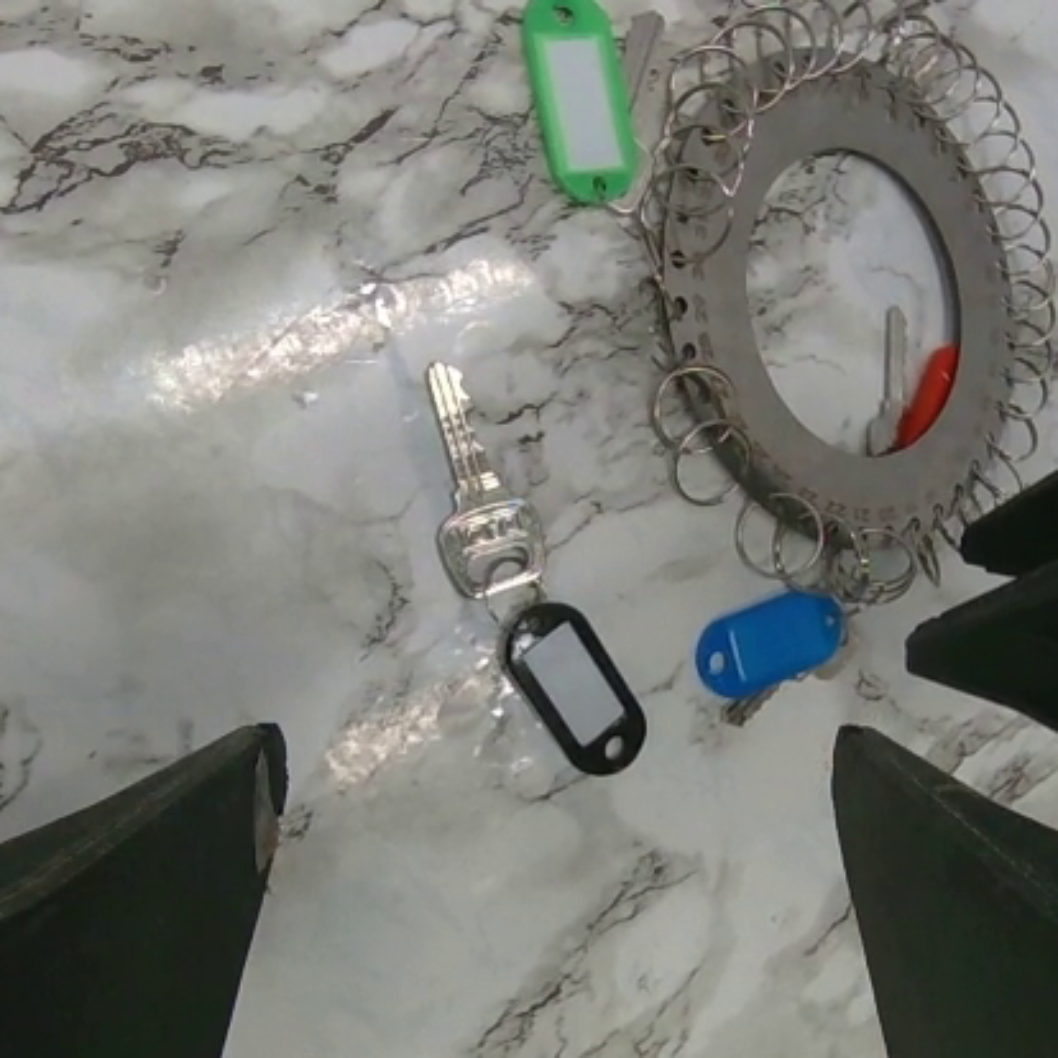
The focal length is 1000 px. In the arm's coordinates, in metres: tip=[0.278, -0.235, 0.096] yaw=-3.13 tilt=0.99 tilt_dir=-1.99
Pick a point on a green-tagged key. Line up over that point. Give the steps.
Green-tagged key: pixel (571, 49)
Going straight down, the gripper lands at: (369, 708)
Gap right in the picture ≈ 0.047 m
Gap up in the picture ≈ 0.153 m
Picture right, in the arm's axes = (cos(yaw), sin(yaw)) = (cos(-3.13), sin(-3.13)) = (-1.000, -0.012)
Picture up, in the arm's axes = (-sin(yaw), cos(yaw)) = (0.012, -1.000)
Move = gap right × picture right + gap up × picture up = 0.047 × (-1.000, -0.012) + 0.153 × (0.012, -1.000) = (-0.045, -0.154) m
Goal = tip + move = (0.278, -0.235) + (-0.045, -0.154) = (0.233, -0.389) m
Length of the move = √((-0.045)² + (-0.154)²) = 0.160 m
Lined up already (within 0.02 m)? 0.160 ≥ 0.02, so no
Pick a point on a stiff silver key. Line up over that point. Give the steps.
Stiff silver key: pixel (491, 543)
Going straight down, the gripper lands at: (369, 708)
Gap right in the picture ≈ 0.028 m
Gap up in the picture ≈ 0.037 m
Picture right, in the arm's axes = (cos(yaw), sin(yaw)) = (cos(-3.13), sin(-3.13)) = (-1.000, -0.012)
Picture up, in the arm's axes = (-sin(yaw), cos(yaw)) = (0.012, -1.000)
Move = gap right × picture right + gap up × picture up = 0.028 × (-1.000, -0.012) + 0.037 × (0.012, -1.000) = (-0.028, -0.037) m
Goal = tip + move = (0.278, -0.235) + (-0.028, -0.037) = (0.250, -0.272) m
Length of the move = √((-0.028)² + (-0.037)²) = 0.046 m
Lined up already (within 0.02 m)? 0.046 ≥ 0.02, so no
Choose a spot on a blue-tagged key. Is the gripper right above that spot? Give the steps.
Blue-tagged key: pixel (785, 637)
Going straight down, the gripper lands at: (369, 708)
Gap right in the picture ≈ 0.116 m
Gap up in the picture ≈ 0.014 m
Picture right, in the arm's axes = (cos(yaw), sin(yaw)) = (cos(-3.13), sin(-3.13)) = (-1.000, -0.012)
Picture up, in the arm's axes = (-sin(yaw), cos(yaw)) = (0.012, -1.000)
Move = gap right × picture right + gap up × picture up = 0.116 × (-1.000, -0.012) + 0.014 × (0.012, -1.000) = (-0.116, -0.015) m
Goal = tip + move = (0.278, -0.235) + (-0.116, -0.015) = (0.162, -0.250) m
Length of the move = √((-0.116)² + (-0.015)²) = 0.117 m
Lined up (within 0.02 m)? 0.117 ≥ 0.02, so no
